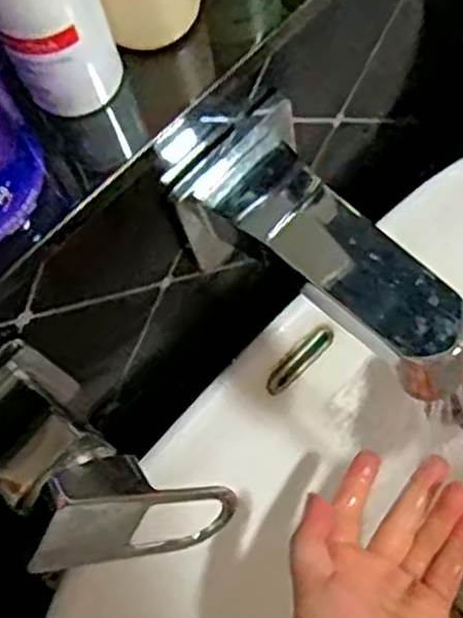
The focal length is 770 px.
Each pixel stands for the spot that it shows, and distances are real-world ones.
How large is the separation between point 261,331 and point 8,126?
222 millimetres

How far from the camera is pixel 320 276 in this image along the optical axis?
0.306 meters

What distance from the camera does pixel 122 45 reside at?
0.289m

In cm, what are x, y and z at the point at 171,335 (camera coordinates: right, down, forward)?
(-3.1, 1.6, 41.8)

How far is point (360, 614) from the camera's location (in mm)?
353

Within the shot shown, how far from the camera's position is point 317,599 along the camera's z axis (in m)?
0.355

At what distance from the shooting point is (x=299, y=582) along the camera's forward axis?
363 mm

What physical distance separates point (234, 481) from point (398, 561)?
11.5 cm

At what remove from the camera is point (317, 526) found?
0.380 metres

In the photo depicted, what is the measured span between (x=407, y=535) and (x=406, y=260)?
0.178 metres

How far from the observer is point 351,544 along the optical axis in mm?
403

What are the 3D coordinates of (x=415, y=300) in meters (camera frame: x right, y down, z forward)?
(0.071, -0.003, 0.297)

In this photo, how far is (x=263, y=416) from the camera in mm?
470

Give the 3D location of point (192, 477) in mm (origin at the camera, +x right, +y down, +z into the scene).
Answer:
(-22, 99, 445)

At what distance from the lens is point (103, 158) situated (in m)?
0.306
